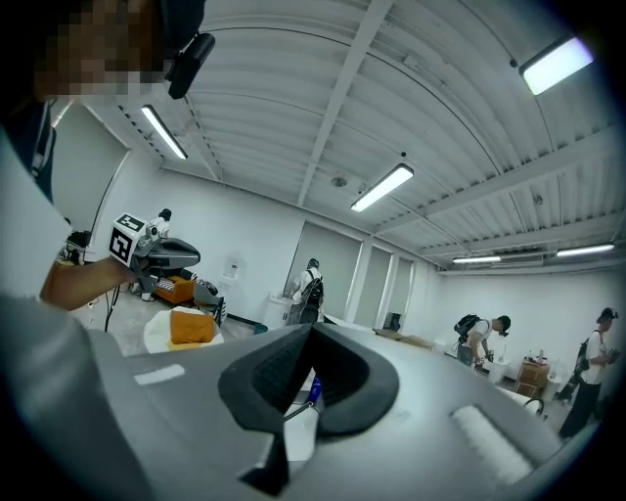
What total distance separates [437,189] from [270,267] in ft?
10.88

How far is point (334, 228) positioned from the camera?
11.702 ft

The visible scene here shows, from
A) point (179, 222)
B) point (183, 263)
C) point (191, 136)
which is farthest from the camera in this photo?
point (179, 222)

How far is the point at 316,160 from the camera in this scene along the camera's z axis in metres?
1.68

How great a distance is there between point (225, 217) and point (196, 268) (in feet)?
4.36

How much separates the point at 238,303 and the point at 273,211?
7.218ft

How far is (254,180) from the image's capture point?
2893 mm

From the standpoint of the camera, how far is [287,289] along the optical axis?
10.617 ft

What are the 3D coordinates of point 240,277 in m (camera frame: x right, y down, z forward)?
(-1.535, 0.564, 3.019)

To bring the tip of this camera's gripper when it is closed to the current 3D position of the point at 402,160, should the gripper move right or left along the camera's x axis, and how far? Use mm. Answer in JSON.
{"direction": "right", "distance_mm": 1103}

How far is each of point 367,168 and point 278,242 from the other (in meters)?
2.29

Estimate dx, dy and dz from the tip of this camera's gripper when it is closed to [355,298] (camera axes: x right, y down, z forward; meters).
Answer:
(1.100, 1.107, 3.337)

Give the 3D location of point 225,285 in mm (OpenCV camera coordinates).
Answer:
(-1646, 652, 2598)

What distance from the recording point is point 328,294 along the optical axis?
3.46 m

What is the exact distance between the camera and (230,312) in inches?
112.97

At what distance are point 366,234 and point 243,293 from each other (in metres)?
3.30

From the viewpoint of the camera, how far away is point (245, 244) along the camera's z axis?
122.60 inches

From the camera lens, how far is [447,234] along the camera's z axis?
7.217ft

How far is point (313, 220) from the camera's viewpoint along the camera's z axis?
3.46m

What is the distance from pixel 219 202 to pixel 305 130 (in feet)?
8.58

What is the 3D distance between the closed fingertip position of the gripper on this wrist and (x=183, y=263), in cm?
29.6

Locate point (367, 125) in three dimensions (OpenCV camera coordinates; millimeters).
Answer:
(576, -1284, 1189)

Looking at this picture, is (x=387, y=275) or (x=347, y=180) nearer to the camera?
(x=347, y=180)

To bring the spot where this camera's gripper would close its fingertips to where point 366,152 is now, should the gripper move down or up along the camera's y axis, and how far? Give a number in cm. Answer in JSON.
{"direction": "up", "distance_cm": 124.8}

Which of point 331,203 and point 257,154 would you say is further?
point 331,203

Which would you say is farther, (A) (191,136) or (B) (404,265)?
(B) (404,265)

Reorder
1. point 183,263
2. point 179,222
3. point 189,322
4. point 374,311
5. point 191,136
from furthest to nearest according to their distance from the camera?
point 374,311 → point 179,222 → point 191,136 → point 189,322 → point 183,263
